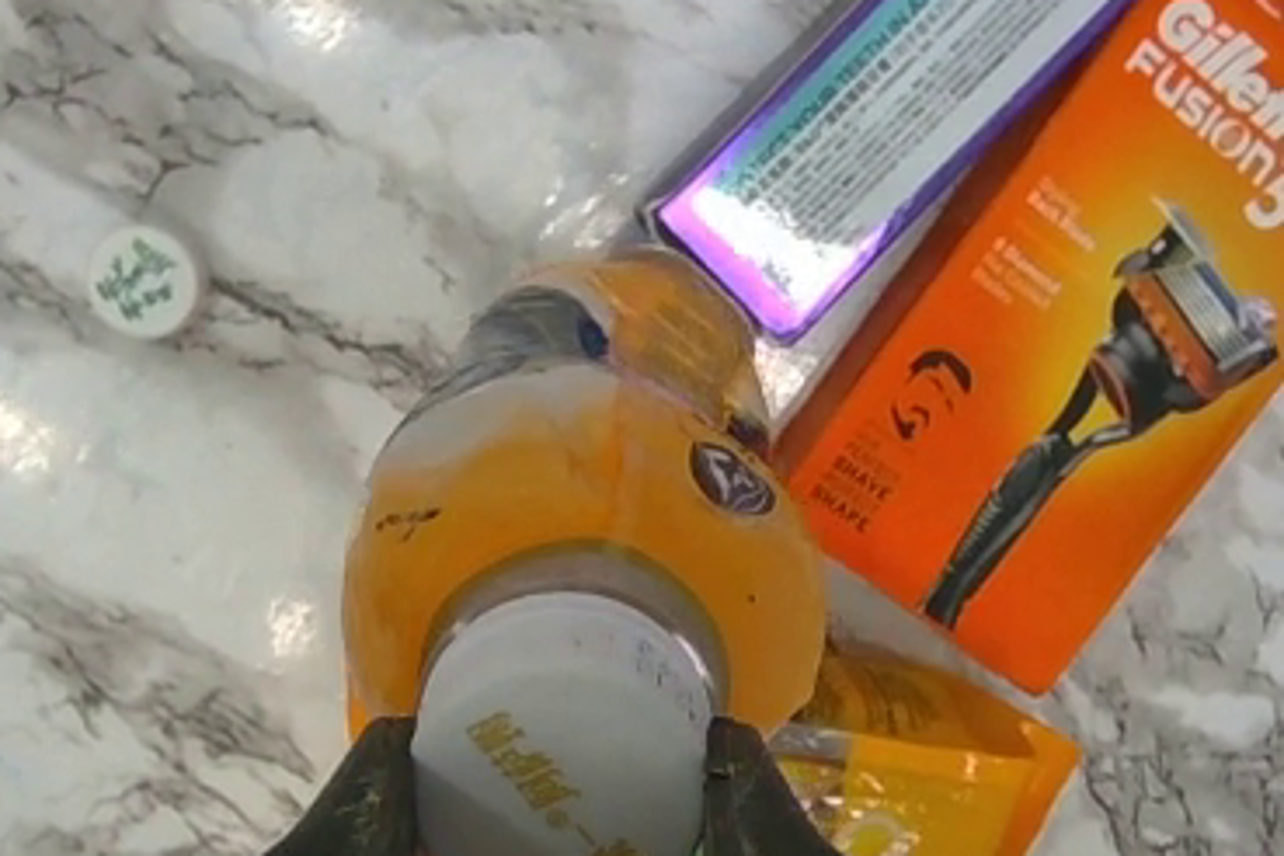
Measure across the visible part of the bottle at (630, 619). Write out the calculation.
Actual span ~ 6.3 cm
Edges: (387, 442), (775, 725)
Span in pixels = sqrt((775 - 387)**2 + (725 - 442)**2) = 480 px
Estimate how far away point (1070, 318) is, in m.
0.36
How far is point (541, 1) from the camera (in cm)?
35.4
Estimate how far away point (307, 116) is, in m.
0.36
